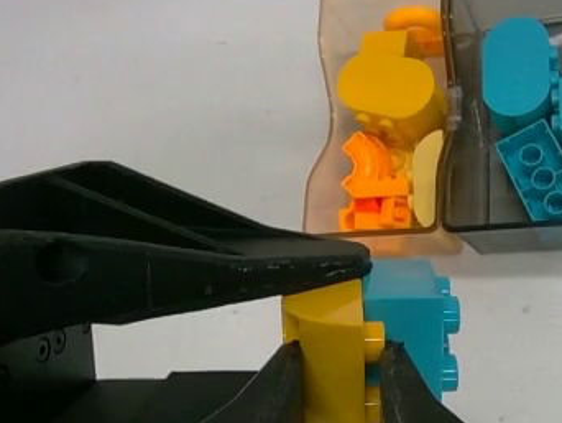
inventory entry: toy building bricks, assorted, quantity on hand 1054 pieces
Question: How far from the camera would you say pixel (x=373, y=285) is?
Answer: 6.0 inches

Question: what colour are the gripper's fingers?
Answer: black

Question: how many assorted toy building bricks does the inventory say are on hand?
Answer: the inventory lists 1054 pieces on hand.

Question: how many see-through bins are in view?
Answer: two

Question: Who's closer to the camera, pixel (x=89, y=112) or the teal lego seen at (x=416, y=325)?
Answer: the teal lego seen at (x=416, y=325)

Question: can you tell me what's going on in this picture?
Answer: a black robot gripper is holding a yellow toy brick next to a blue one, with see-through bins of colourful bricks nearby on a pale surface.

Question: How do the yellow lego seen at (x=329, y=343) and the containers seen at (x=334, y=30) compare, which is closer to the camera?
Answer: the yellow lego

